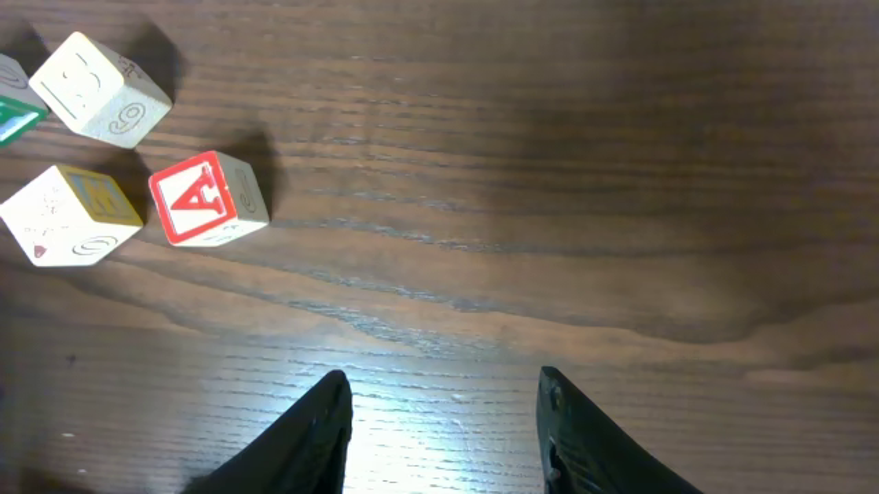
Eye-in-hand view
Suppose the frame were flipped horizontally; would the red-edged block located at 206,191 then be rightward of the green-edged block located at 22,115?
No
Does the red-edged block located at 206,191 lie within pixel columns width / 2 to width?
No
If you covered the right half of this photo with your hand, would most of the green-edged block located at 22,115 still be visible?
Yes
